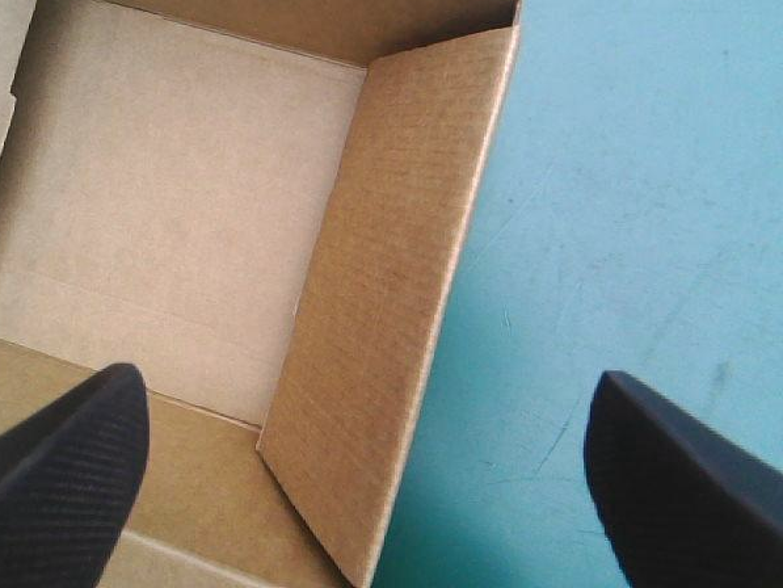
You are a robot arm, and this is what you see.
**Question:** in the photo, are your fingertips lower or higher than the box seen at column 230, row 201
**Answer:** lower

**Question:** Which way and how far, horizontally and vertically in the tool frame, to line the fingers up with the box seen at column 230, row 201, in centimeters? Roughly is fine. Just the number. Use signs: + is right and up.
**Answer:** [-7, -2]

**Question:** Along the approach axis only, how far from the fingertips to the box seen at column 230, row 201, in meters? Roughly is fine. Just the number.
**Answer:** 0.20

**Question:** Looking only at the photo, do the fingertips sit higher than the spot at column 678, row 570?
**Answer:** yes

